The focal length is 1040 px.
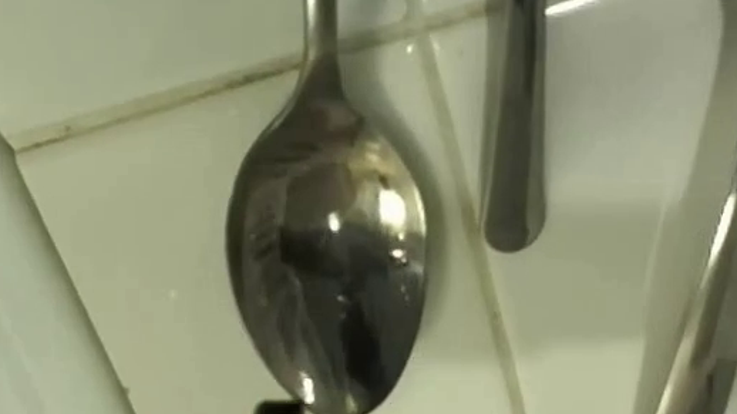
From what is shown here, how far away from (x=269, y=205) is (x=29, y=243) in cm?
5.4

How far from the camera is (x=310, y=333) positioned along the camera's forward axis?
0.19 metres

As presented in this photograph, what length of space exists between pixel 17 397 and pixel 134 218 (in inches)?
2.02

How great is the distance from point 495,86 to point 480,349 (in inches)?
2.30

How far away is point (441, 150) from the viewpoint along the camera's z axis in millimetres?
204

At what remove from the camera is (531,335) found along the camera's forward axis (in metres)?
0.22

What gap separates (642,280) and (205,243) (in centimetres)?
9.1

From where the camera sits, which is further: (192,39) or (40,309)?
(40,309)

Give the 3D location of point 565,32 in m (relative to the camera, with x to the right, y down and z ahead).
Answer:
(0.037, -0.032, 0.197)

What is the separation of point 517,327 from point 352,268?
4.9cm

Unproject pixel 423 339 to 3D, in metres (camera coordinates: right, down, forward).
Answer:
(0.012, 0.028, 0.220)

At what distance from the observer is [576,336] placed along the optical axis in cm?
22.3

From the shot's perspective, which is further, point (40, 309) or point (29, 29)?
point (40, 309)

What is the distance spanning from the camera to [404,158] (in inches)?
8.02

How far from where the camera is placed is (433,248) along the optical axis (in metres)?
0.21

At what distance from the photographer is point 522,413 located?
0.23 meters

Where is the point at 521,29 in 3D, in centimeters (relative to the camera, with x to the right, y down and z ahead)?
(2.8, -3.2, 19.2)

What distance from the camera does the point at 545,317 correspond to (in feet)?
0.72

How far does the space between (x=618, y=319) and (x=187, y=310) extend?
91mm

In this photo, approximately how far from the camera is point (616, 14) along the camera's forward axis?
19.6 centimetres
